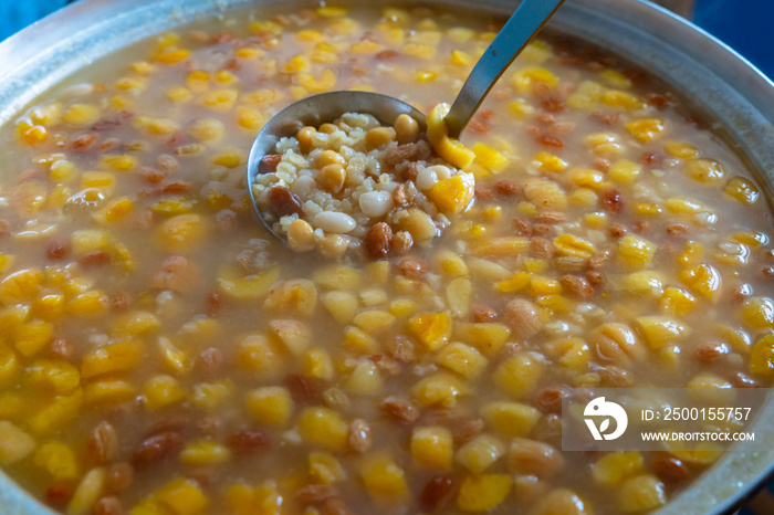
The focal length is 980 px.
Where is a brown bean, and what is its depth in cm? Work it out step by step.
Pixel: (158, 448)
Edge pixels: (133, 460), (181, 438)
Apparent size = sqrt((181 - 133)^2 + (460 - 438)^2) = 53 px
Real size: about 1.7 cm
Depth = focal length * real size / apparent size = 980 * 1.7 / 53 = 31.4 cm
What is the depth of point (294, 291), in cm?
35.5
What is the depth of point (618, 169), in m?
0.398
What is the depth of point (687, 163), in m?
0.403
